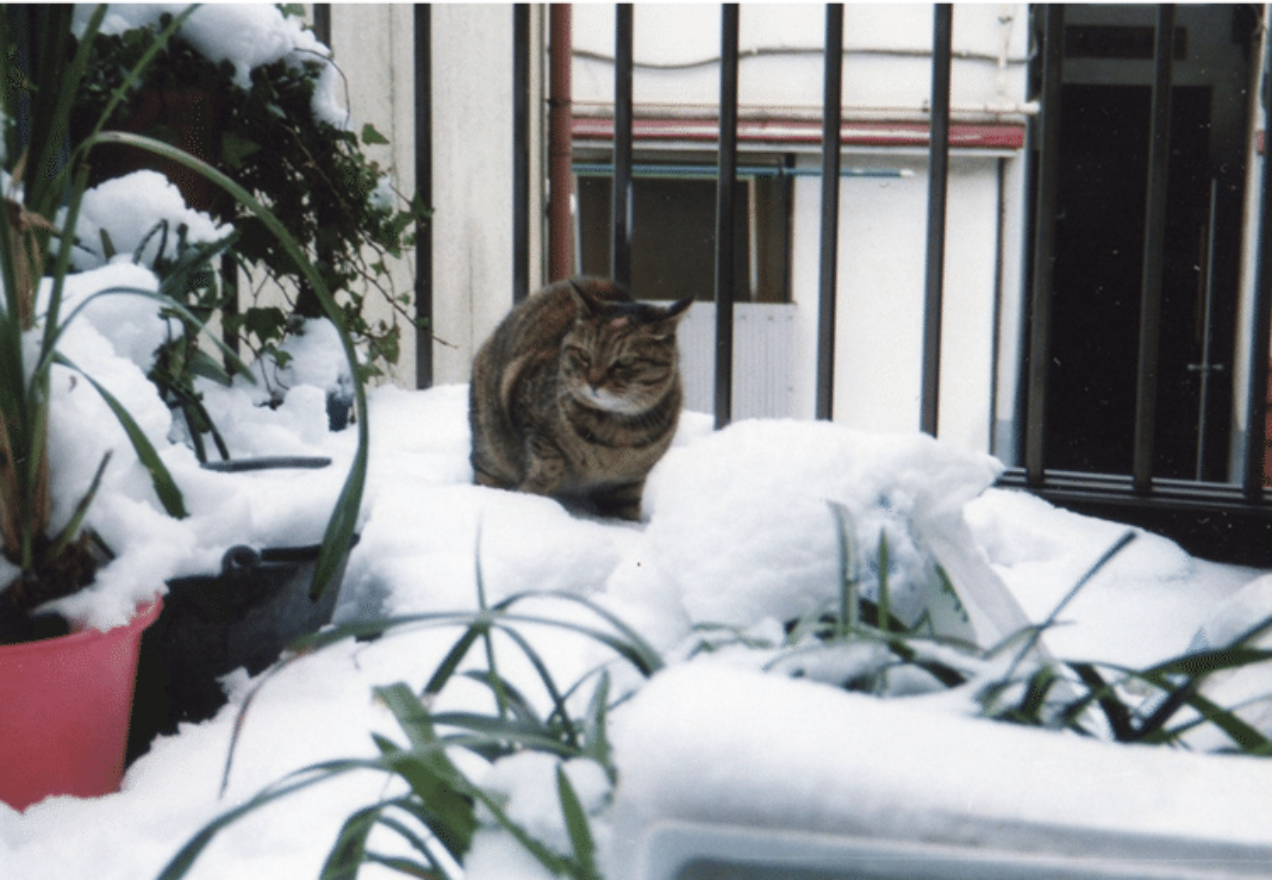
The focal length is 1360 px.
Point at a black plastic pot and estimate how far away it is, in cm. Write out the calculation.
Location: (228, 624)
Edge pixels: (129, 757), (329, 462)
Size in the image = √((329 - 129)² + (757 - 462)²) = 356 px
Real size ≈ 42.3 cm
Depth = focal length · real size / size in the image = 1360 · 42.3 / 356 = 161.6 cm
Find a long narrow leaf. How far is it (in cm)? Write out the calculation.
Location: (331, 309)
Edge pixels: (161, 143), (348, 550)
Size in the image = √((348 - 161)² + (550 - 143)²) = 448 px
Real size ≈ 40.4 cm
Depth = focal length · real size / size in the image = 1360 · 40.4 / 448 = 122.6 cm
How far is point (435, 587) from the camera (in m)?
1.852
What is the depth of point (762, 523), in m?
1.210
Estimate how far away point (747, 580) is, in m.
1.183
